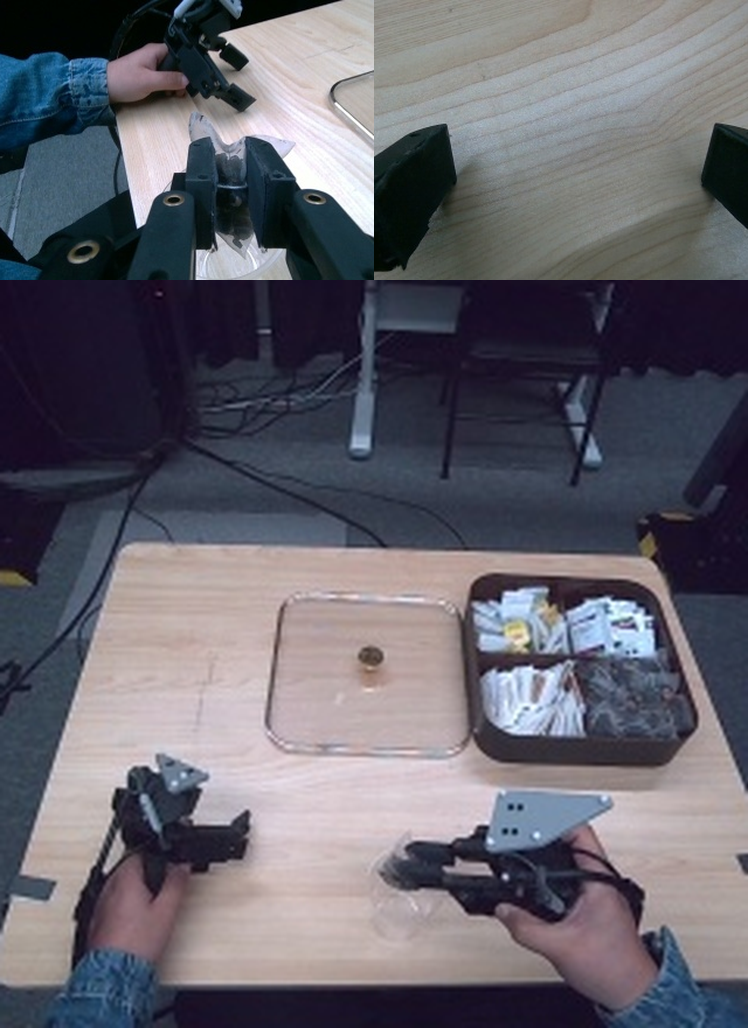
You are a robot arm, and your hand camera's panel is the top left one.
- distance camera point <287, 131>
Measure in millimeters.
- Point <287, 131> sits about 282 mm away.
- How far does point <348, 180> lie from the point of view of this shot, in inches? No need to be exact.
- Close to 9 in.
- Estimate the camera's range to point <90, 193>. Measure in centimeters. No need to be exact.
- It's roughly 108 cm from the lens.
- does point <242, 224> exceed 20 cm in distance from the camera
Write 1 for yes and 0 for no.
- 0
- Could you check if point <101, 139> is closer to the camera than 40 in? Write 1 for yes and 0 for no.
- 0
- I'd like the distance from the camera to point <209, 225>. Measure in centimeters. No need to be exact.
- Roughly 8 cm from the viewpoint.
